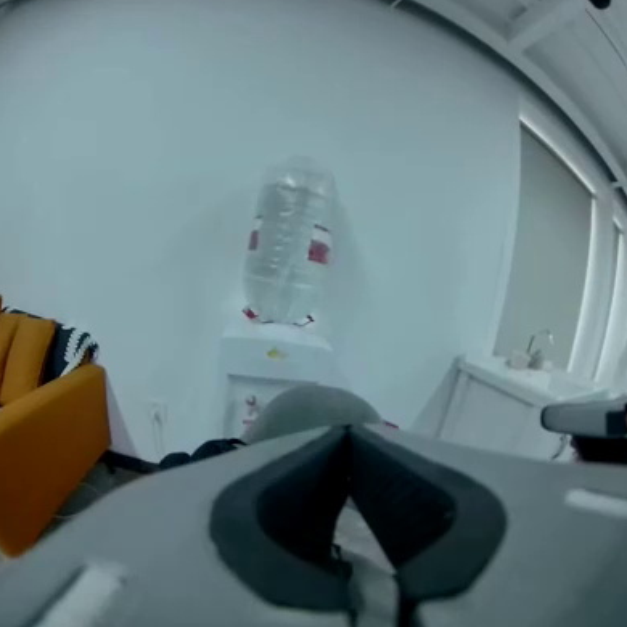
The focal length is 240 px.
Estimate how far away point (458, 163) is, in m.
0.994
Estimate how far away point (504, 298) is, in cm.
115.9
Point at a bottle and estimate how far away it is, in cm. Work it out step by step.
Location: (290, 240)
Edge pixels: (252, 234), (329, 246)
Apparent size = sqrt((329 - 252)^2 + (246 - 234)^2) = 78 px
Physical size ≈ 21.8 cm
Depth = focal length * physical size / apparent size = 240 * 21.8 / 78 = 67.1 cm
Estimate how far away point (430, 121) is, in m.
0.931
